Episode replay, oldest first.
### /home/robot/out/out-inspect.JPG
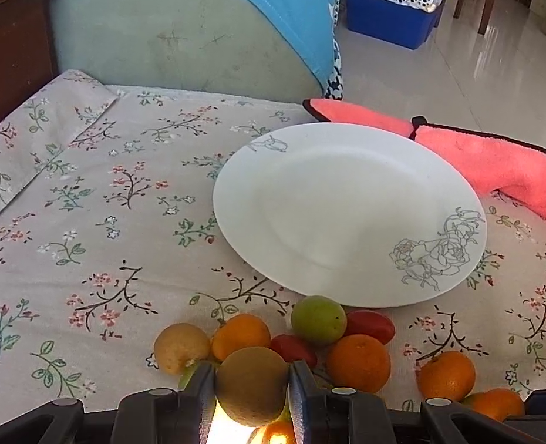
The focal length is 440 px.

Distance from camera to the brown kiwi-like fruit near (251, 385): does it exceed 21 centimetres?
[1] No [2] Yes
1
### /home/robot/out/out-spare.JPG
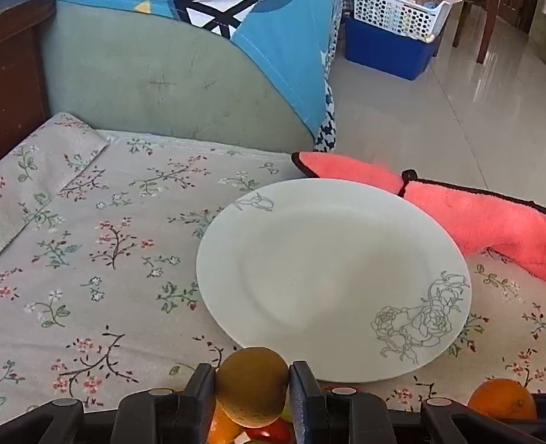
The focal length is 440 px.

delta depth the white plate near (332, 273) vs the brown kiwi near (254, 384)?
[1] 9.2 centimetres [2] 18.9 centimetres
2
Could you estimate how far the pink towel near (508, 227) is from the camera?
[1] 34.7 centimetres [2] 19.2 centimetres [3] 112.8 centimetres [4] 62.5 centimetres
1
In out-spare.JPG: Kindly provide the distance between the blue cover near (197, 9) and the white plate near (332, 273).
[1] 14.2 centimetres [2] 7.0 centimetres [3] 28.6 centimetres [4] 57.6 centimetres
3
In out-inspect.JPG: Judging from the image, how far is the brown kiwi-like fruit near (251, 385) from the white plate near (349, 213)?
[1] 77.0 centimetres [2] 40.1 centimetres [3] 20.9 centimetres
3
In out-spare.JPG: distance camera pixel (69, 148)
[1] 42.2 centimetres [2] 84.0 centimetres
1
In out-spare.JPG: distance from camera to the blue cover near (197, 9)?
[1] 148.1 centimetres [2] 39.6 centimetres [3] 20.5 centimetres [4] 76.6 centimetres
2
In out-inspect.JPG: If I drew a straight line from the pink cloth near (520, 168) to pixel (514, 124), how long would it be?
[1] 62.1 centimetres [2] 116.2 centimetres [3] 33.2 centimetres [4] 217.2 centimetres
2
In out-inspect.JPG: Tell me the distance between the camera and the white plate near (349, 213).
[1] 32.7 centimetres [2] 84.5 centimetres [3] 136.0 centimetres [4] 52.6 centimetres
1
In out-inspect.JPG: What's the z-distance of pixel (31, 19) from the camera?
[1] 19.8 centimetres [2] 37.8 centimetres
2
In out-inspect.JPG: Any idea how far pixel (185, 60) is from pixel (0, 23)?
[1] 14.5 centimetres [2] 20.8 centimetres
2
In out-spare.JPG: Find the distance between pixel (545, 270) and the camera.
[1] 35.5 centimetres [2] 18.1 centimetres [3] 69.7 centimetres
1
